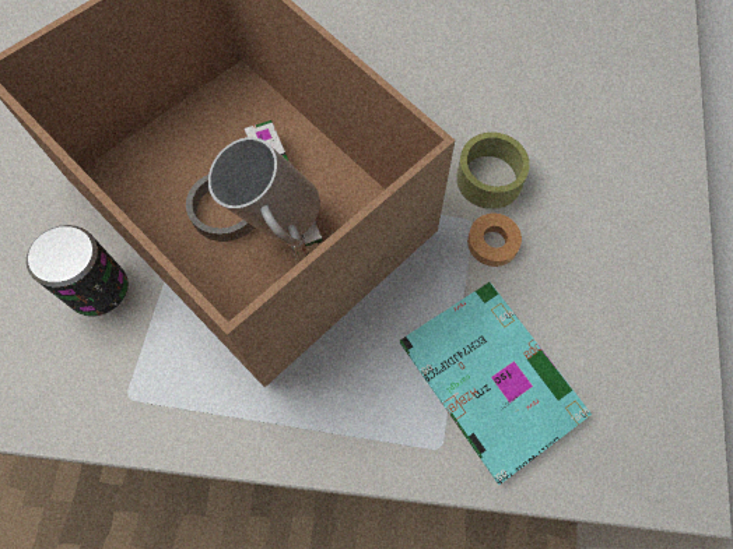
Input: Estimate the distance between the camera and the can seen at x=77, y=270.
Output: ~76.5cm.
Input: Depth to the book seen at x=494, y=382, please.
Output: ~80.9cm.
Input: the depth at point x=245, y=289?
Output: ~86.6cm.
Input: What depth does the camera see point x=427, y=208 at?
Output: ~79.1cm.
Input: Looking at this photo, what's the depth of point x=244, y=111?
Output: ~96.7cm.
